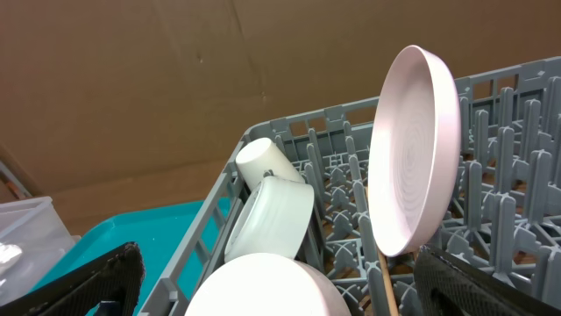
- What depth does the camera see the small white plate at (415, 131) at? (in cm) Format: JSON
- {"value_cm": 26.3}
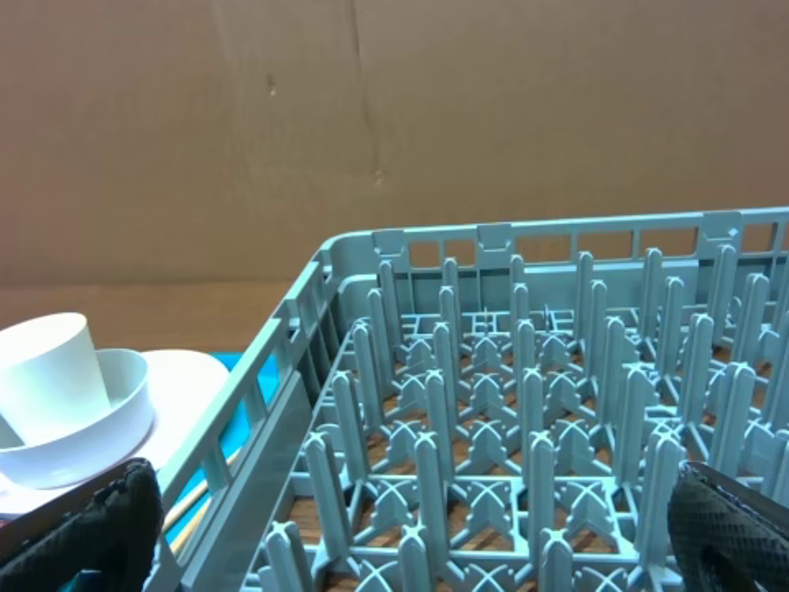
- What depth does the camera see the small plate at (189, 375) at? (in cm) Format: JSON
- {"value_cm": 44.5}
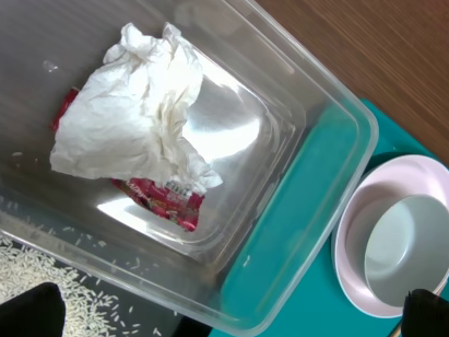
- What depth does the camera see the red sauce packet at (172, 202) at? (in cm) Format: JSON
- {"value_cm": 28.1}
